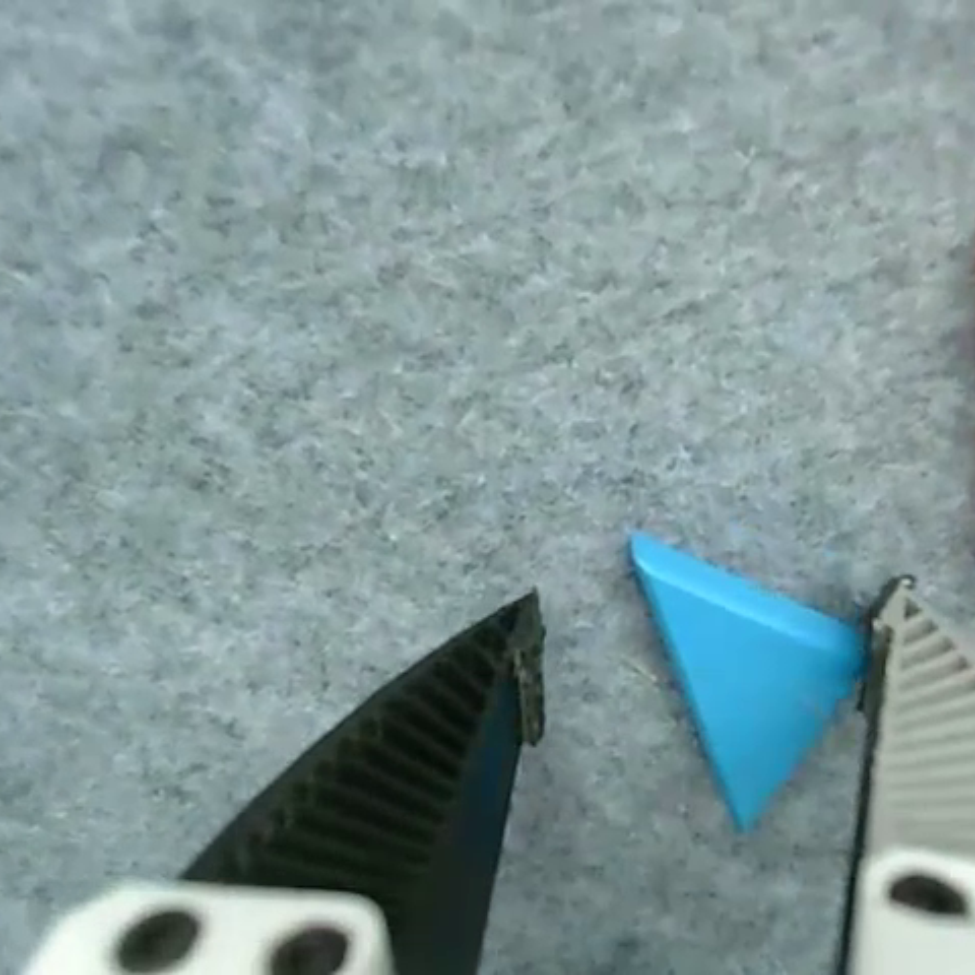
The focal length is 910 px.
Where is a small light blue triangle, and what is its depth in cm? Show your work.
Pixel: (748, 659)
Endpoints: (682, 683), (840, 619)
Size in pixels = sqrt((840 - 682)^2 + (683 - 619)^2) = 170 px
True size ≈ 2.2 cm
Depth = focal length * true size / size in pixels = 910 * 2.2 / 170 = 11.8 cm
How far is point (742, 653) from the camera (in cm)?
11.8
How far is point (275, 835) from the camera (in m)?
0.08
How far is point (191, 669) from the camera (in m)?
0.13
